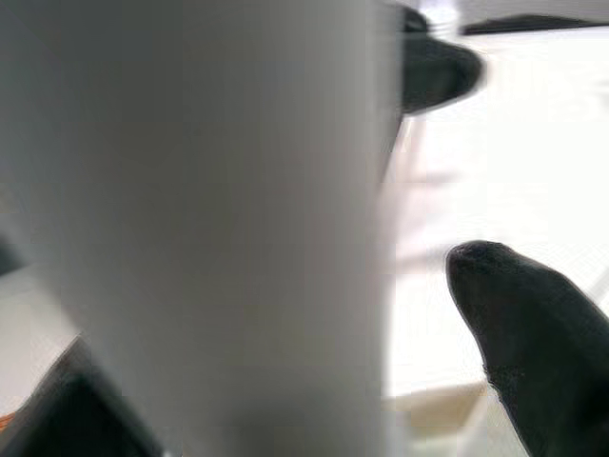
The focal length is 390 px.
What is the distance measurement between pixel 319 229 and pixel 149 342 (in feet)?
0.095

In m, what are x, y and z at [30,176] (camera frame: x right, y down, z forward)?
(-0.058, -0.010, 0.081)

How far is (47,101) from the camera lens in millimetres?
66

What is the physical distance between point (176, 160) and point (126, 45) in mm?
18

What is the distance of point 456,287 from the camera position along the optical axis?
93 millimetres

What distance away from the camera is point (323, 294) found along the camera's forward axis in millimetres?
54

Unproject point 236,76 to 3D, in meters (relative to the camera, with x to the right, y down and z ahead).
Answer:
(-0.009, -0.020, 0.052)

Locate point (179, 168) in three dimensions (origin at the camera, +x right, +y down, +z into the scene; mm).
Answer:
(-16, -7, 50)

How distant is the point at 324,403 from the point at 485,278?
40mm

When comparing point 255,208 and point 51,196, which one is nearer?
point 255,208

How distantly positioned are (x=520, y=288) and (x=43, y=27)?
0.335ft

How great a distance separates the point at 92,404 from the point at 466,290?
2.88 inches

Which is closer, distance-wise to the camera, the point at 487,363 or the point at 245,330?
the point at 245,330

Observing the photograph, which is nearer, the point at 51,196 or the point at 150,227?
the point at 150,227

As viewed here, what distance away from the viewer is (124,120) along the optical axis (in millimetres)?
54

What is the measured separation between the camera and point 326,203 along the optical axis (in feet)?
0.194

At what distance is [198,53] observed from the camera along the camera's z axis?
0.051 meters

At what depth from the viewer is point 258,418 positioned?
6.8 cm

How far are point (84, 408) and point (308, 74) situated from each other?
0.081 m

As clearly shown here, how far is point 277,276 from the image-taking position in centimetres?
5.1

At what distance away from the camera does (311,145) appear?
0.062 metres
